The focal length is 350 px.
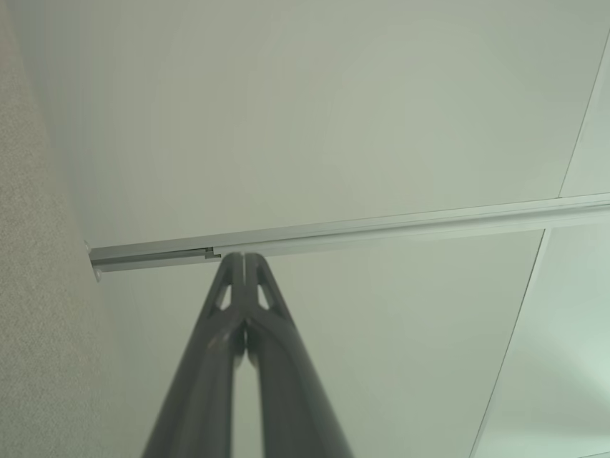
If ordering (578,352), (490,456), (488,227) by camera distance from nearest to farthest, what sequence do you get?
(488,227) < (578,352) < (490,456)

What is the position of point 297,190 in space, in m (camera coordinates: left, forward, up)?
(0.015, 0.711, 0.077)

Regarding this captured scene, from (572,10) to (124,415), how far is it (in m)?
0.99

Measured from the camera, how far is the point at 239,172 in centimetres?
66.2

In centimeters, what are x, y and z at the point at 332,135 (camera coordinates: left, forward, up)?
(-5.1, 67.9, 17.6)

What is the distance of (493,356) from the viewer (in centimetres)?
110.4

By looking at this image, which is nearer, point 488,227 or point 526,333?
point 488,227

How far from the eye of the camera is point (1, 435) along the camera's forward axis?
0.598 ft

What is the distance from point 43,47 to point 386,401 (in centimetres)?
119.9

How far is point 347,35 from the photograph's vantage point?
60.8 cm

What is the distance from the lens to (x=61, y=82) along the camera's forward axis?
0.51m

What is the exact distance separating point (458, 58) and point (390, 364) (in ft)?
2.52

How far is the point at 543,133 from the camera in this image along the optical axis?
79.2cm

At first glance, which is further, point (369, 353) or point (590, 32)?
point (369, 353)

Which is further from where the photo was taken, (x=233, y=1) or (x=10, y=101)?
(x=233, y=1)

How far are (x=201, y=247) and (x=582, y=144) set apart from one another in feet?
2.79

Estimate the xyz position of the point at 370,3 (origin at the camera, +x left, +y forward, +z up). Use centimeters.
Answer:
(-10.7, 59.7, 37.0)

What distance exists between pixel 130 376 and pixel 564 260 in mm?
1148

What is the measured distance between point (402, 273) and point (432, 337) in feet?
0.83

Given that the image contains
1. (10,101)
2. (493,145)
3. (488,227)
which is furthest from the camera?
(488,227)

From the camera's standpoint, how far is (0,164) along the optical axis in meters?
0.22

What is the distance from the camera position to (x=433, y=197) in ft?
2.62

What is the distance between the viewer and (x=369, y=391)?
1.05 metres
